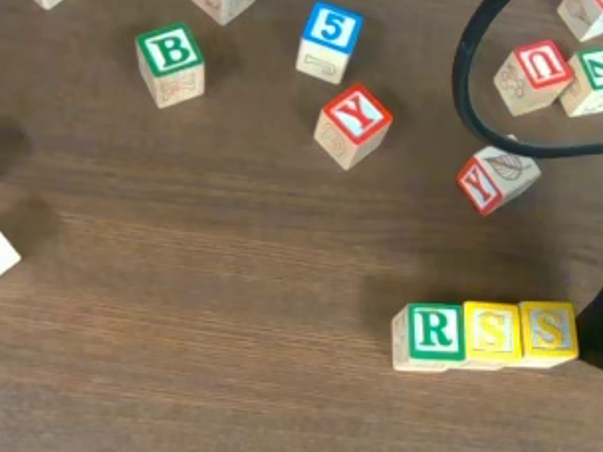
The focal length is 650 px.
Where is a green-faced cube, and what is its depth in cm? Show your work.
Location: (173, 62)
Endpoints: (161, 28), (183, 100)
Apparent size = √((183 − 161)² + (100 − 28)²) = 75 px
Real size ≈ 4.1 cm
Depth = focal length × real size / apparent size = 650 × 4.1 / 75 = 35.5 cm
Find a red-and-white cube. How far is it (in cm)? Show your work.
Location: (354, 125)
Endpoints: (327, 150), (377, 100)
Apparent size = √((377 − 327)² + (150 − 100)²) = 71 px
Real size ≈ 4.1 cm
Depth = focal length × real size / apparent size = 650 × 4.1 / 71 = 37.5 cm
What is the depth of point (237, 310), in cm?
35.2
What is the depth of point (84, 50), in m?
0.385
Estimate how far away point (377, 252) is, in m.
0.374
